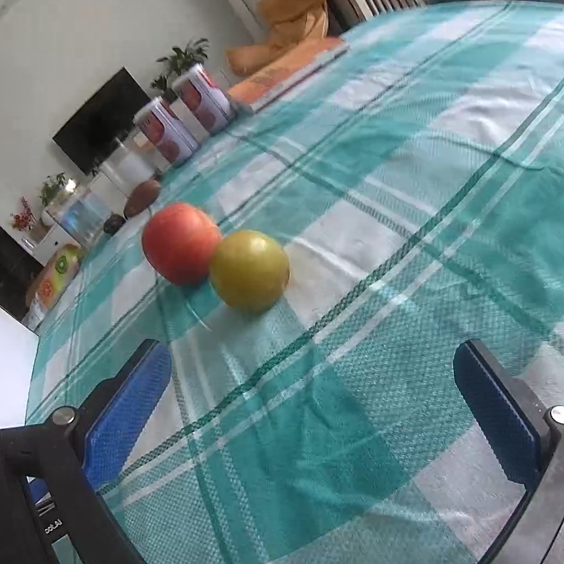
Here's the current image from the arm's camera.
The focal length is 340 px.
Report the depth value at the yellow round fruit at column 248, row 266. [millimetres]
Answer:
193 millimetres from the camera.
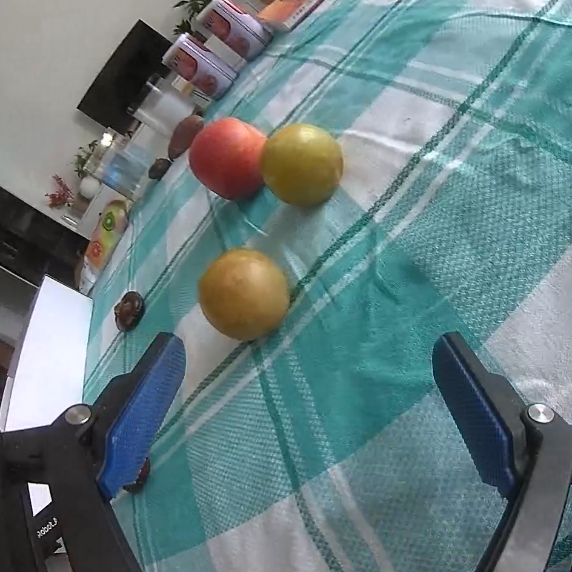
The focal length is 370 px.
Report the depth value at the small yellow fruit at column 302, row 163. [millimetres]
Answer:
208 millimetres from the camera.
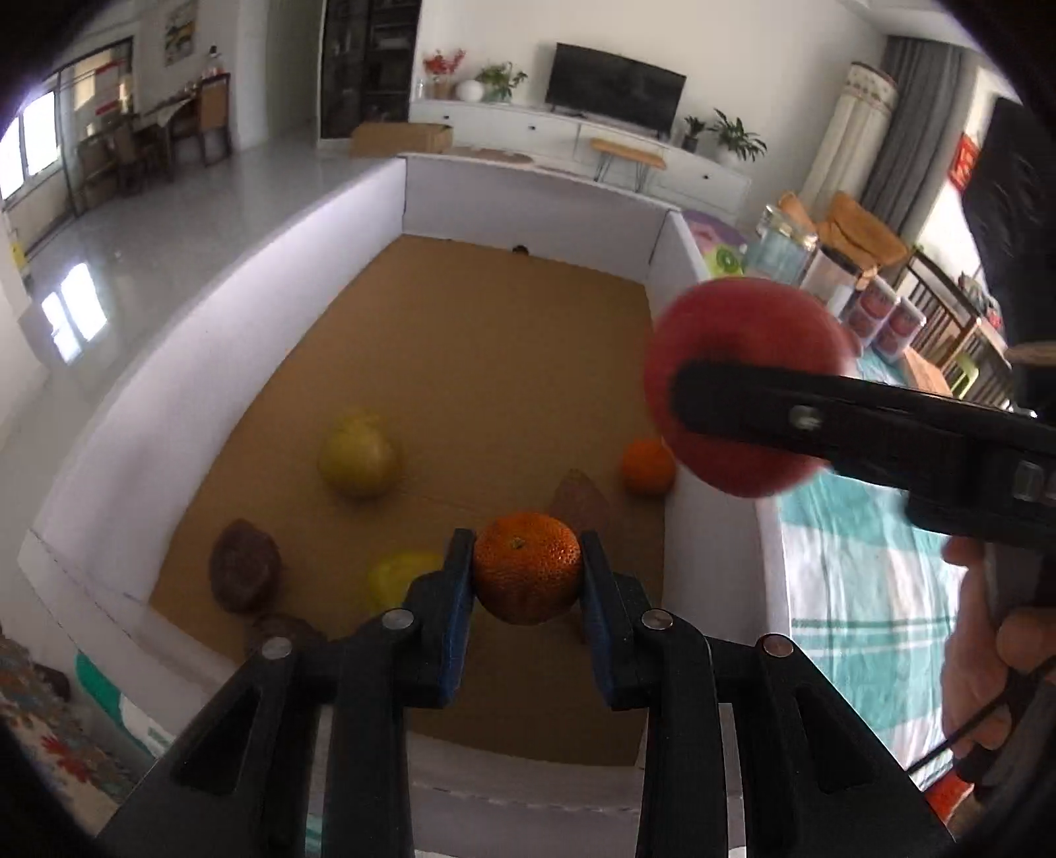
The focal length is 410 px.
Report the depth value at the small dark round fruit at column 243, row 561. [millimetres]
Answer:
158 millimetres from the camera.
